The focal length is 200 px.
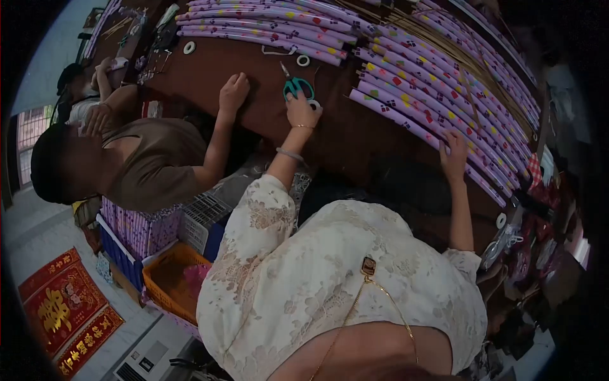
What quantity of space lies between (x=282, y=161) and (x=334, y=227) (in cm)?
21.2

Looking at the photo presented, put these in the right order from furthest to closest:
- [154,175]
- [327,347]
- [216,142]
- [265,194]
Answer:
[216,142] → [154,175] → [265,194] → [327,347]

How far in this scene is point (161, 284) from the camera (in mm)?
1085

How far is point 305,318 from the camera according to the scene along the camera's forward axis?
0.151 meters

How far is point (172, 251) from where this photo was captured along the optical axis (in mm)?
1183

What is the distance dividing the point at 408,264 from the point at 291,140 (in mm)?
340

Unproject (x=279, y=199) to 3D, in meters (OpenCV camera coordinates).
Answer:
(-0.037, 0.010, 0.369)

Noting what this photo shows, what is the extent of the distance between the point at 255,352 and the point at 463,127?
2.179 ft

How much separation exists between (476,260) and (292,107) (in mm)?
588

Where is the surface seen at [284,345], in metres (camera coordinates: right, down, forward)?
(-0.013, 0.131, 0.131)

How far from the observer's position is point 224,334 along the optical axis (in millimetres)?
135

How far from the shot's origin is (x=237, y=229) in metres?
0.287

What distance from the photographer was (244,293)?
17.0cm

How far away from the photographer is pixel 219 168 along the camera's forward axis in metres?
0.612

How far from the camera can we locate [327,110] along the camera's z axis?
506 millimetres

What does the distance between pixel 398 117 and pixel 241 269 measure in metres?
0.512

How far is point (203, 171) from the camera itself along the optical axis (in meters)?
0.553

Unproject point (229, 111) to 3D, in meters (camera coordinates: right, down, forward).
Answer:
(-0.205, -0.244, 0.516)

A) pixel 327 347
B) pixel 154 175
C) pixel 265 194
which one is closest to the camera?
pixel 327 347

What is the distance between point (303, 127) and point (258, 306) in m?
0.382

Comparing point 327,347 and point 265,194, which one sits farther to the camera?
point 265,194

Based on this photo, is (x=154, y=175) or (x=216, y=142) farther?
(x=216, y=142)
